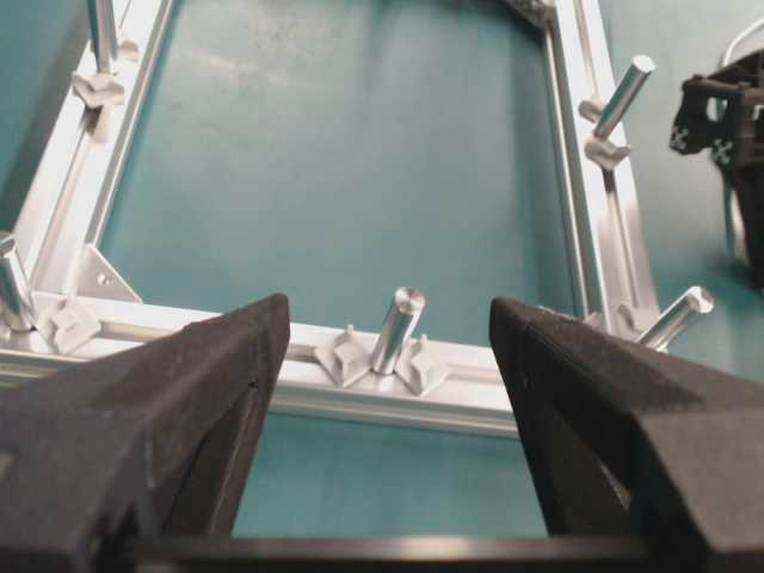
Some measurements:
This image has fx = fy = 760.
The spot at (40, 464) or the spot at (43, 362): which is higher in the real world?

It's the spot at (40, 464).

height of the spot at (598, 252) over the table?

It's 2.5 centimeters up.

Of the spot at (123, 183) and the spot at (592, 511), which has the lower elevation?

It's the spot at (123, 183).

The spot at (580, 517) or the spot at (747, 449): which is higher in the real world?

The spot at (747, 449) is higher.

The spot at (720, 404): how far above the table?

It's 25.4 centimeters up.

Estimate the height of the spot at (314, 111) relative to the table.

It's 0.0 centimeters up.

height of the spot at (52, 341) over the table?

Its height is 2.8 centimeters.

